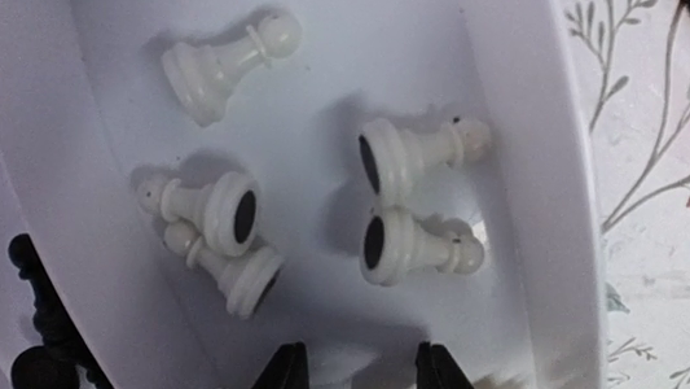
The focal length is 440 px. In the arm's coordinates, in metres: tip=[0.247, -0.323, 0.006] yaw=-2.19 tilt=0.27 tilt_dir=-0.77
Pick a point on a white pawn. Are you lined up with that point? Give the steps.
White pawn: pixel (205, 74)
Going straight down, the gripper lands at: (362, 358)
Offset right in the picture ≈ -0.028 m
Offset up in the picture ≈ 0.066 m
Picture right, in the arm's axes = (cos(yaw), sin(yaw)) = (cos(-2.19), sin(-2.19)) = (-0.580, -0.814)
Picture up, in the arm's axes = (-sin(yaw), cos(yaw)) = (0.814, -0.580)
Move = offset right × picture right + offset up × picture up = -0.028 × (-0.580, -0.814) + 0.066 × (0.814, -0.580) = (0.070, -0.015) m
Goal = tip + move = (0.247, -0.323) + (0.070, -0.015) = (0.317, -0.338) m
Distance to move = √(0.070² + (-0.015)²) = 0.072 m
Lined up (within 0.02 m)? 0.072 ≥ 0.02, so no
